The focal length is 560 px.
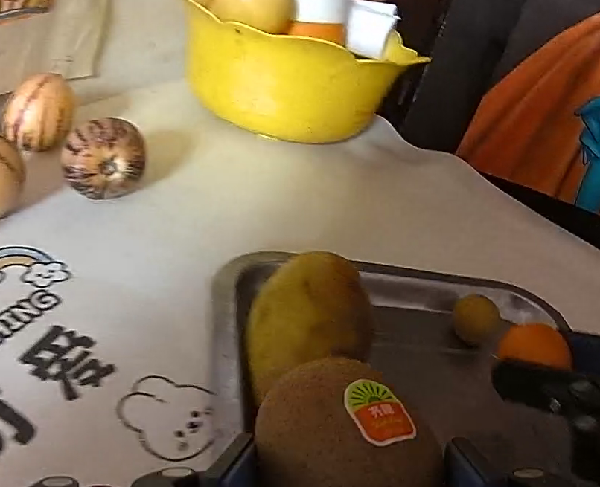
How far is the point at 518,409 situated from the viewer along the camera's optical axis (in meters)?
0.248

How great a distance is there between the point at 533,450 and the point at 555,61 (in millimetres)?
682

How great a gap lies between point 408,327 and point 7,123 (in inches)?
11.09

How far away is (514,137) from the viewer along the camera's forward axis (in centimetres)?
79.9

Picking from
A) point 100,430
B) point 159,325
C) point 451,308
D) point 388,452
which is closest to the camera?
point 388,452

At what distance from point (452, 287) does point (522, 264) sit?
0.128m

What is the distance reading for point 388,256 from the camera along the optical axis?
348mm

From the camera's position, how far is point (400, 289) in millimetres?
299

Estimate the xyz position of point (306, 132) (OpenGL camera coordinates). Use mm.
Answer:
(4, 89, -438)

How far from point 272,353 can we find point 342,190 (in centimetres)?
22.6

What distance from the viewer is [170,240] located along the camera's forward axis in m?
0.298

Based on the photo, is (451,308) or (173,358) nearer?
(173,358)

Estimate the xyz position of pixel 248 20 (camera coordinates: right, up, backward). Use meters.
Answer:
(-0.038, 0.157, -0.364)

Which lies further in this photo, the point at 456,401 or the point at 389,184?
the point at 389,184

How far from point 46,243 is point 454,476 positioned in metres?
0.231

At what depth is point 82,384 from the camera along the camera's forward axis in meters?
0.201

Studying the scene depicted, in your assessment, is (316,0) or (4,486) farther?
(316,0)

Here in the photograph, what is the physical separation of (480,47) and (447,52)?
0.050 meters

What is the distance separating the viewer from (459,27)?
702 millimetres

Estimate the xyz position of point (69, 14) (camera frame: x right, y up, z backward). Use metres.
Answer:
(-0.170, 0.171, -0.356)

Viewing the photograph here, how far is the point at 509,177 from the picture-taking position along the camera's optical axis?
0.837 m

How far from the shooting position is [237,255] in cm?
30.3

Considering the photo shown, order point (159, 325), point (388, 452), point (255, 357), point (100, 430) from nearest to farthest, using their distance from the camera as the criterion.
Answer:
1. point (388, 452)
2. point (100, 430)
3. point (255, 357)
4. point (159, 325)
